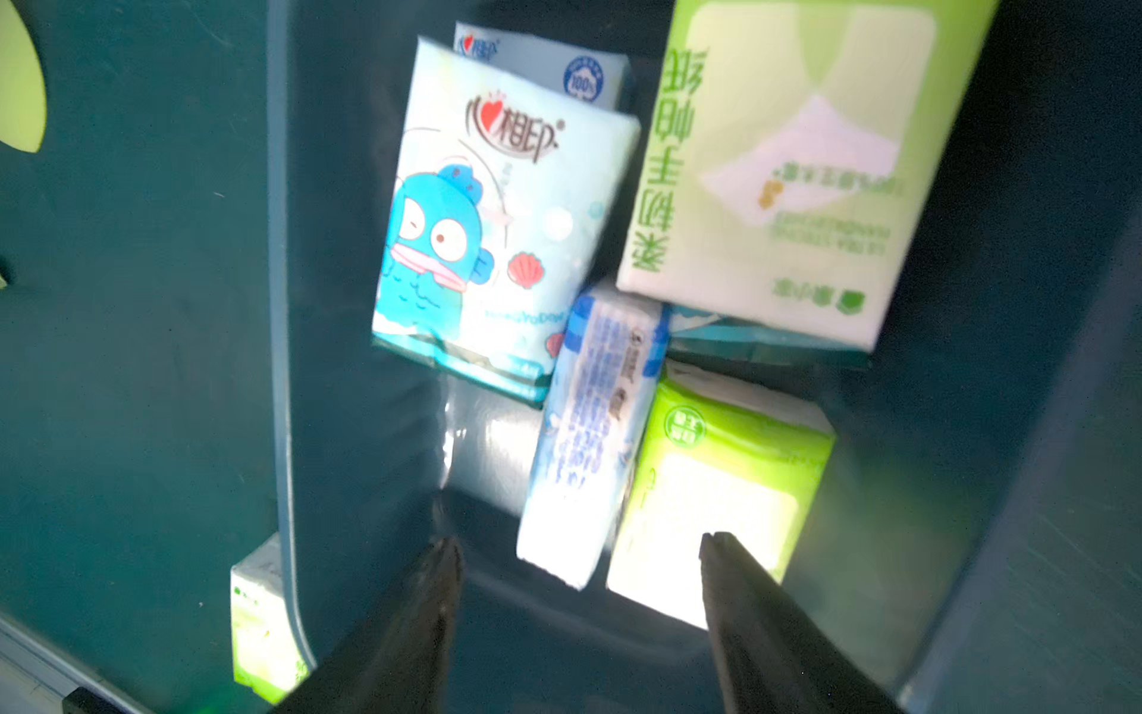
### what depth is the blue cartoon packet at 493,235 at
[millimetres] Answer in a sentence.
The camera sees the blue cartoon packet at 493,235 at a depth of 98 millimetres.

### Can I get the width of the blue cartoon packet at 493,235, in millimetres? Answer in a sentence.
The blue cartoon packet at 493,235 is approximately 52 millimetres in width.

